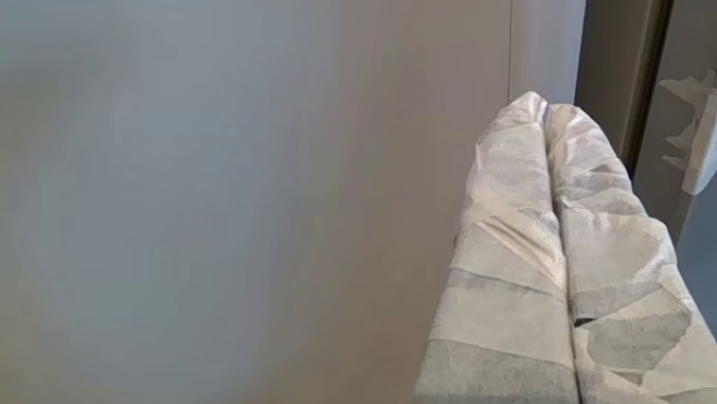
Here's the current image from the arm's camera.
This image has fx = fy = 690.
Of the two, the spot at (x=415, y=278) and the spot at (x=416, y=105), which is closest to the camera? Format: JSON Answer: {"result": "spot at (x=416, y=105)"}
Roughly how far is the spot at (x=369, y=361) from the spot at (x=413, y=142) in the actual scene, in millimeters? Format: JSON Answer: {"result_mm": 167}
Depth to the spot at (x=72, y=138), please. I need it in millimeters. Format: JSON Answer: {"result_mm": 237}
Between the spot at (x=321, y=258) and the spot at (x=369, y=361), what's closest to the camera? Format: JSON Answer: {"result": "spot at (x=321, y=258)"}
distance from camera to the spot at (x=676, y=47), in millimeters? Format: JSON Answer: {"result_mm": 407}
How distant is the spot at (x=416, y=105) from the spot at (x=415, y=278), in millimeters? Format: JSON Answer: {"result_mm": 137}
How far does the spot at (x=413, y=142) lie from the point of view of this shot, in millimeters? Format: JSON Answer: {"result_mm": 356}
